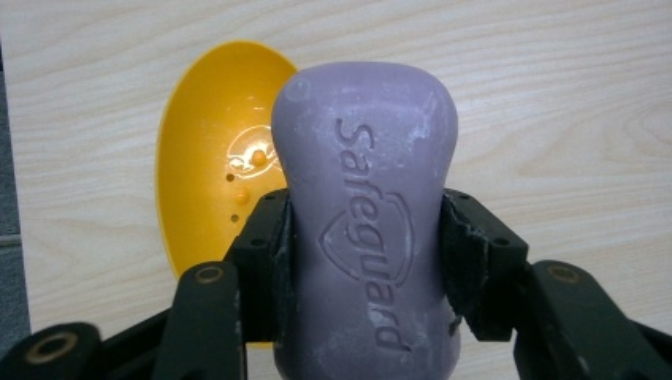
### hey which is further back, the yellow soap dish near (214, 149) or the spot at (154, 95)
The spot at (154, 95), I'd say.

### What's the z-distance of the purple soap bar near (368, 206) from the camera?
Estimated at 7.1cm.

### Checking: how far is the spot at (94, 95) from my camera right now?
Around 19.5cm.

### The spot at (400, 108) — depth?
Estimated at 6.9cm.

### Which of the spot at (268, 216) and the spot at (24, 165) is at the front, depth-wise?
Pretty sure it's the spot at (268, 216).

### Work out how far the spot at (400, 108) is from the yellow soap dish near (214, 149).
12.0cm

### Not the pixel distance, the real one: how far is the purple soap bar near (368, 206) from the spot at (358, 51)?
About 16.3cm apart.

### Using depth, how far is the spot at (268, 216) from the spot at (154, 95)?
I get 16.2cm.

